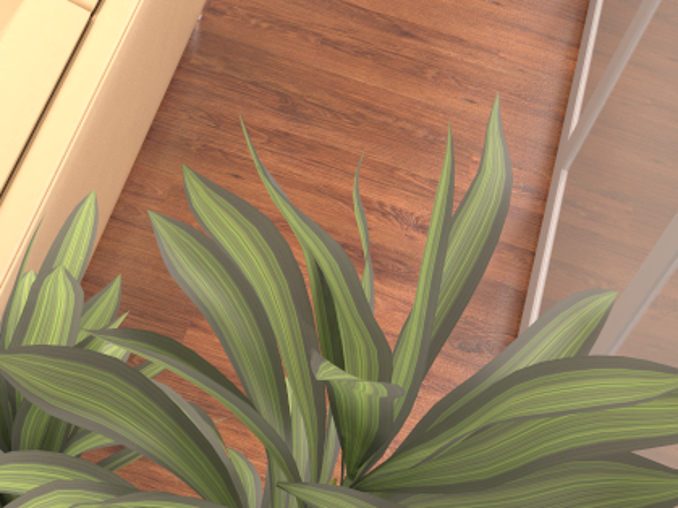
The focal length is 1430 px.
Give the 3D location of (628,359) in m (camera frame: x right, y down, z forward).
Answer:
(0.20, 0.07, 1.00)

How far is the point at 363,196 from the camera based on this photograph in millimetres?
3626

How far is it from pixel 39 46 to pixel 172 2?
550 mm

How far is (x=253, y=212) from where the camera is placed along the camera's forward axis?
1052 millimetres

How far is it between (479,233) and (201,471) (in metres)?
0.33

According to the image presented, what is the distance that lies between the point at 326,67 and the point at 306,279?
703mm

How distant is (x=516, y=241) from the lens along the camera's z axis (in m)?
3.65

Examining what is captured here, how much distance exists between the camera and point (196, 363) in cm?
110

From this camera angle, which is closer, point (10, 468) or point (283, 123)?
point (10, 468)

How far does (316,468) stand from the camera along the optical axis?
3.92ft

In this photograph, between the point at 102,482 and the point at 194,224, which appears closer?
the point at 102,482

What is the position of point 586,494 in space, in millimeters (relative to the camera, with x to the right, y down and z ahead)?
(190, 186, 1121)

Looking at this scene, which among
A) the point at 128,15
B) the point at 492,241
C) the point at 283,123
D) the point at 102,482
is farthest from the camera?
the point at 283,123

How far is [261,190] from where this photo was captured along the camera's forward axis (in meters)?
3.57

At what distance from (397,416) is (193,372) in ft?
0.59

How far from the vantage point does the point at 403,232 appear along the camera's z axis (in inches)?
141

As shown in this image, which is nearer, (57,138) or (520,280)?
(57,138)

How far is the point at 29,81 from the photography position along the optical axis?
8.33 ft

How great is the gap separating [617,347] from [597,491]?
1.36 metres

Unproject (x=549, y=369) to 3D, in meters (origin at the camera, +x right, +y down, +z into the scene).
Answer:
(0.15, 0.08, 1.04)

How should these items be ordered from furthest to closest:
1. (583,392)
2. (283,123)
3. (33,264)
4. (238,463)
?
(283,123)
(33,264)
(238,463)
(583,392)

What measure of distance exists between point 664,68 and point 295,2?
1.39m

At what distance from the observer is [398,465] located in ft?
3.74
